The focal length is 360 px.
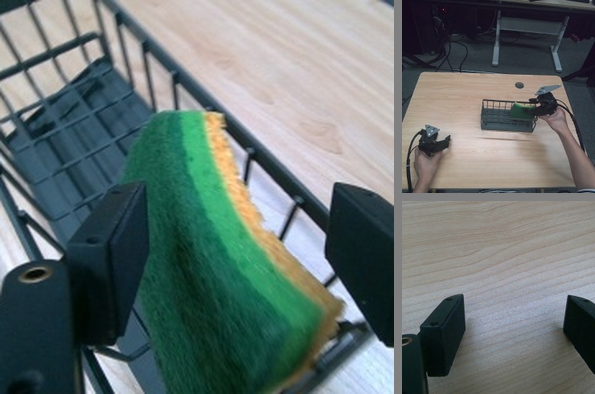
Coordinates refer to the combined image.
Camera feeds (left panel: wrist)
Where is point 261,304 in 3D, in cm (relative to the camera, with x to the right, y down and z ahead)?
(1.4, 2.3, 7.5)

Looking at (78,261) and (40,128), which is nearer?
(78,261)

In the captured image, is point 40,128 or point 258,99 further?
point 258,99

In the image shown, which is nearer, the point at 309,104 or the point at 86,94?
the point at 86,94

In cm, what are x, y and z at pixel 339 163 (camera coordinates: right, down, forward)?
(10.3, -2.4, 25.4)

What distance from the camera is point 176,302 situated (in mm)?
95

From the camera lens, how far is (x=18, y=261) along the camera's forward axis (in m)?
0.226

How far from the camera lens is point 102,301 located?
0.232ft

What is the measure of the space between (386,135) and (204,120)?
8.22 inches

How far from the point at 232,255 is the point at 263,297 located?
1.3 centimetres

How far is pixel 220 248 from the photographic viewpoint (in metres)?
0.085

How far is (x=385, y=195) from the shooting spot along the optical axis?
0.240m

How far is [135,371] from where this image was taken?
181 millimetres

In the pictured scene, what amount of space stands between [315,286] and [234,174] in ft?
0.123

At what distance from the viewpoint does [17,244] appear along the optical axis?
233 mm

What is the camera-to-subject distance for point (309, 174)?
250mm

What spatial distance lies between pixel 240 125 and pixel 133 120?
0.119m
